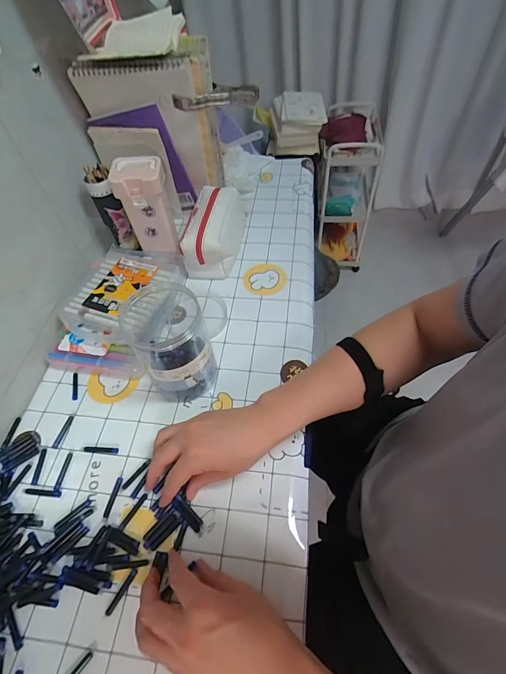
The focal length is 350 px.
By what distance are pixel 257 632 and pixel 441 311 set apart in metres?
0.388

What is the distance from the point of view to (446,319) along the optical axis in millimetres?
428

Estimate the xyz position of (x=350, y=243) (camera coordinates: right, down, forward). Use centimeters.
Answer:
(50.1, -48.5, 180.9)

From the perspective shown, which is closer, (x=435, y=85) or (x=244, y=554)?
(x=244, y=554)

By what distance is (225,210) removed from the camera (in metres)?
0.673

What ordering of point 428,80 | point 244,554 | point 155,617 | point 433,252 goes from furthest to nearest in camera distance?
1. point 433,252
2. point 428,80
3. point 244,554
4. point 155,617

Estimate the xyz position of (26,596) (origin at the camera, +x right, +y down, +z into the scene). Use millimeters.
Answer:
(-246, 282, 382)

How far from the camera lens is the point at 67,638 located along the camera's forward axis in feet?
1.199

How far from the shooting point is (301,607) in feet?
1.223

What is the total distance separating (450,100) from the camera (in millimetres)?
1520

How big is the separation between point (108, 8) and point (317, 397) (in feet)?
2.414

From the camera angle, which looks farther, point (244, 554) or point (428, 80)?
point (428, 80)

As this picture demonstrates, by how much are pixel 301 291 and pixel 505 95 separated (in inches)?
64.01

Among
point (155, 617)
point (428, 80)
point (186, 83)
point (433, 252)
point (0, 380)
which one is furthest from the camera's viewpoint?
point (433, 252)

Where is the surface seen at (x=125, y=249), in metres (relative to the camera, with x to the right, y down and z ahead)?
(-0.252, -0.174, 0.694)

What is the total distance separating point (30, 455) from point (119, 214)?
426mm

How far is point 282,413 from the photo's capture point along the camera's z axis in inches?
16.04

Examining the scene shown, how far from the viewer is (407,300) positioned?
2.037 meters

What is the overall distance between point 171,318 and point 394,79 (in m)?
1.531

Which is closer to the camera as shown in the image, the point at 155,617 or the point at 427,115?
the point at 155,617

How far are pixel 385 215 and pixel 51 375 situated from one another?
5.883 ft

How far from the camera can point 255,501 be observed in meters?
0.433

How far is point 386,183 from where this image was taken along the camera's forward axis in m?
1.755
